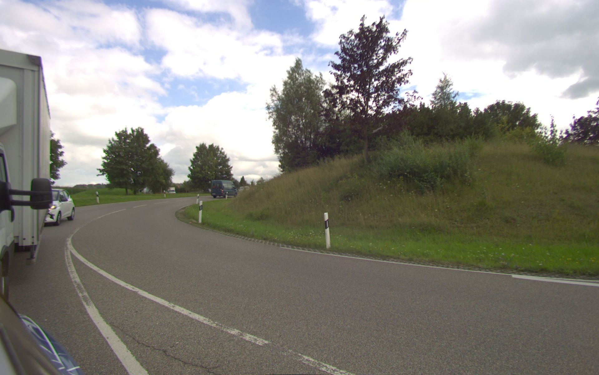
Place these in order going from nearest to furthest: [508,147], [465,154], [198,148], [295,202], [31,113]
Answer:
1. [31,113]
2. [465,154]
3. [295,202]
4. [508,147]
5. [198,148]

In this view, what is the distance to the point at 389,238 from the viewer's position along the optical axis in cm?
1110

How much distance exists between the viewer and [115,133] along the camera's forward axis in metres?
50.2

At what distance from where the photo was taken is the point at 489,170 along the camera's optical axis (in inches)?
572

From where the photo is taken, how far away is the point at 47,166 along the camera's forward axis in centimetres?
492

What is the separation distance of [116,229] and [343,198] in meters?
9.86

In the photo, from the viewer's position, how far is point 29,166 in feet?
15.9

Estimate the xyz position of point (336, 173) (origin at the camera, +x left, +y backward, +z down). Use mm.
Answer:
(-2437, -18082, -740)

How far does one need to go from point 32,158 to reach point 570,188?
16.6 metres

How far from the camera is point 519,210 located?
11.4m

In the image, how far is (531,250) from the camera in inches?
355

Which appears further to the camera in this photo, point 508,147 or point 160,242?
point 508,147

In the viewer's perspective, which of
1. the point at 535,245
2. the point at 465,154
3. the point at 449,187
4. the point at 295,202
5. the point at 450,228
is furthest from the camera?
the point at 295,202

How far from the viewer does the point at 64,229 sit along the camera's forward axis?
12046 mm

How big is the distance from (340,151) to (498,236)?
55.4 feet

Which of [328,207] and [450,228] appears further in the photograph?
[328,207]

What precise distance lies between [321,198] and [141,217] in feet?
34.9

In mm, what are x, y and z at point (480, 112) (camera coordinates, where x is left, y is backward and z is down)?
(-14811, -24773, -5724)

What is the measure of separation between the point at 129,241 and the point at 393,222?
9368mm

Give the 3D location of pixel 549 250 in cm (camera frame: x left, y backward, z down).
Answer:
(-709, -865, 173)

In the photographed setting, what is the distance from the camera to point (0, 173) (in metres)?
4.56

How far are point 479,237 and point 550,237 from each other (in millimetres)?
1989

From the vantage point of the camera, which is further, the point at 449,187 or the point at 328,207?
the point at 328,207
